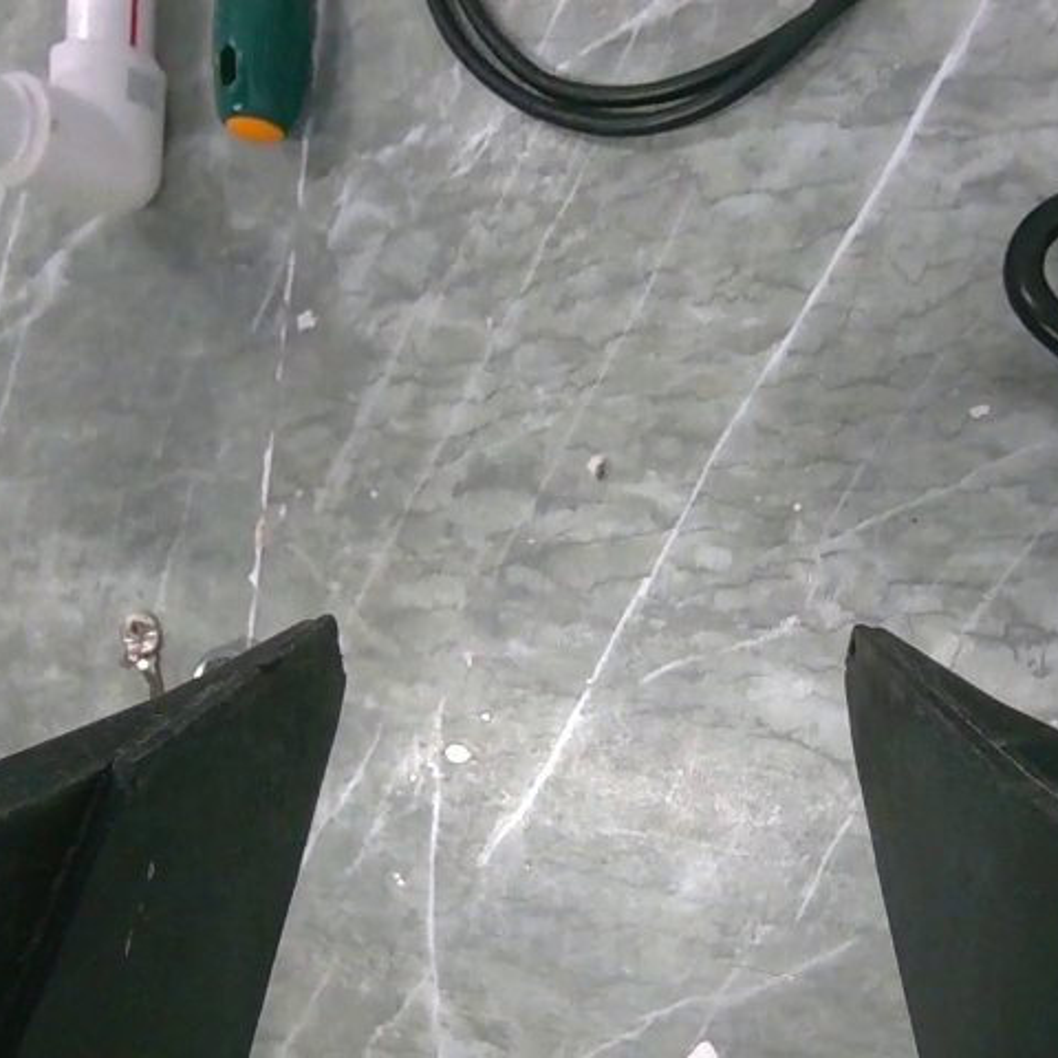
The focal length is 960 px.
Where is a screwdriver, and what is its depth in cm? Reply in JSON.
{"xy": [247, 109], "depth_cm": 27.6}
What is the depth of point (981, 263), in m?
0.221
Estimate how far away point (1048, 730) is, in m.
0.099
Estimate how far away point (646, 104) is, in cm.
24.9
